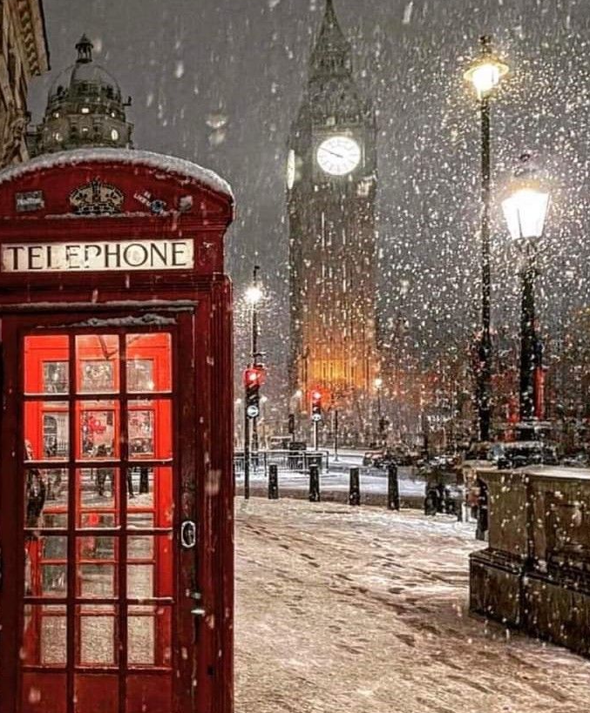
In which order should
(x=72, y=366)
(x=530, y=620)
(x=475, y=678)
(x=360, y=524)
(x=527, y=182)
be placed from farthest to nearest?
(x=360, y=524)
(x=527, y=182)
(x=530, y=620)
(x=475, y=678)
(x=72, y=366)

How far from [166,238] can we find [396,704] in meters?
3.24

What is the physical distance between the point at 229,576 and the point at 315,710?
1.85 m

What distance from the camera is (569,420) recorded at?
36123 mm

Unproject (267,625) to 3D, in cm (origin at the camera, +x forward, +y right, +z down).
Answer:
(794, -22, 224)

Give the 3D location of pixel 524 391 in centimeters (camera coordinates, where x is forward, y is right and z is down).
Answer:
(1074, 258, 39)

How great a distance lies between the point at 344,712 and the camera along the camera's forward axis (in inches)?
218

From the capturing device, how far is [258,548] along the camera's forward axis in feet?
42.7

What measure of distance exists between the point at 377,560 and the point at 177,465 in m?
8.16

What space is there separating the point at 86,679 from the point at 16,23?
76.4ft

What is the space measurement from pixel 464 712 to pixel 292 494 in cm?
1891

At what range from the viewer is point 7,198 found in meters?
4.14

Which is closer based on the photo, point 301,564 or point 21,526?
point 21,526

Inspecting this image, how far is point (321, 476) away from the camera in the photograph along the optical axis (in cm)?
3203

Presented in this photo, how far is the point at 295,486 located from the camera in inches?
1078

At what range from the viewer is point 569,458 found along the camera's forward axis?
87.1 feet

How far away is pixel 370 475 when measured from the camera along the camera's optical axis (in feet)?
110

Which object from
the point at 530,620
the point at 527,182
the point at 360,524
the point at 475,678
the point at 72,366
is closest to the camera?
the point at 72,366

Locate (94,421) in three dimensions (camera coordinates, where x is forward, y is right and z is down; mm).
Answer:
(4087, -858, 280)

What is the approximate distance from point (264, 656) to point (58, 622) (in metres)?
2.96

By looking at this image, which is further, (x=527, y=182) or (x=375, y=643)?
(x=527, y=182)

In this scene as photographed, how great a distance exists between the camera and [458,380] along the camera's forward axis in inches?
2446

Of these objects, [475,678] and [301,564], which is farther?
[301,564]
